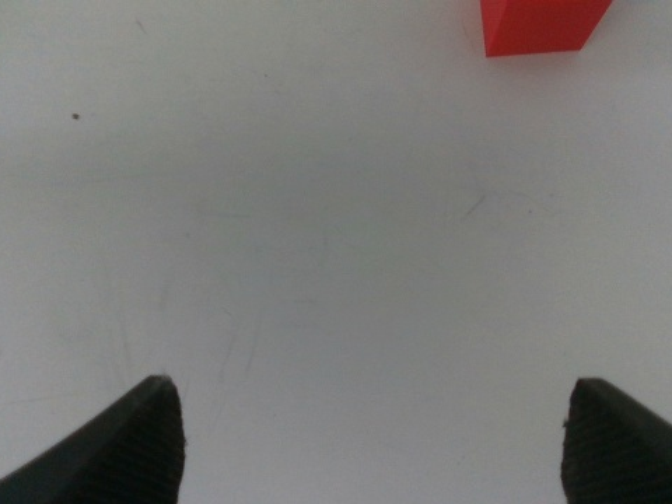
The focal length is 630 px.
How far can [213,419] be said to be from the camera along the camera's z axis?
11.80 inches

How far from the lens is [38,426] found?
30.2cm

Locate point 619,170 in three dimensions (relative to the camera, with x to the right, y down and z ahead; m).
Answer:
(0.140, -0.041, 0.316)

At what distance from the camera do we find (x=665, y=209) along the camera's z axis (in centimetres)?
31.1

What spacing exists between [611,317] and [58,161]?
0.286 metres

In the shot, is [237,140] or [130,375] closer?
[130,375]

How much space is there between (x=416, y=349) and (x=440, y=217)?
0.066 metres

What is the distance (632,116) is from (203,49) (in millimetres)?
223

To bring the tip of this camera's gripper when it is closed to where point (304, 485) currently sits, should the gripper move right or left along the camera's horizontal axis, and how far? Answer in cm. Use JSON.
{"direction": "left", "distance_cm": 2.1}

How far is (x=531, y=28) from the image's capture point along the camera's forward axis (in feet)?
0.997

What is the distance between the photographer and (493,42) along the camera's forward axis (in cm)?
31.7

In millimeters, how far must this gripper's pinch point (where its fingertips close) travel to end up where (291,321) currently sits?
191

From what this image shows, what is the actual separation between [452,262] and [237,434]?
132mm

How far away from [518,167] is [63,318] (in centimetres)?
23.8

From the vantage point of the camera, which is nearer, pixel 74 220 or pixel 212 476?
pixel 212 476

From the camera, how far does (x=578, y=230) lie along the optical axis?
311 millimetres

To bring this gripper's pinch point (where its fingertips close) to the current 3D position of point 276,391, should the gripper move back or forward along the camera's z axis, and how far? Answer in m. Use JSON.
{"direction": "forward", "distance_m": 0.182}

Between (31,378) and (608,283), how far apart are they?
28.2cm

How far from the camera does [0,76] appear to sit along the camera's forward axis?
13.31 inches

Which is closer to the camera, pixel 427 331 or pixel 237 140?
pixel 427 331

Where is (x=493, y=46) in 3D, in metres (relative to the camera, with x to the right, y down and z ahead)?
(0.079, -0.103, 0.321)

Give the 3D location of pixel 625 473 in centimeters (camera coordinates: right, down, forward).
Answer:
(4.4, 3.4, 9.7)

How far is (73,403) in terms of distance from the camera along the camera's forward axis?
30.4 cm

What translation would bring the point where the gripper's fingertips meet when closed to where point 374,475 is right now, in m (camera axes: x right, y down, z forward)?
(0.011, 0.071, 0.174)

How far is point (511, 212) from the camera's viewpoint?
314 mm
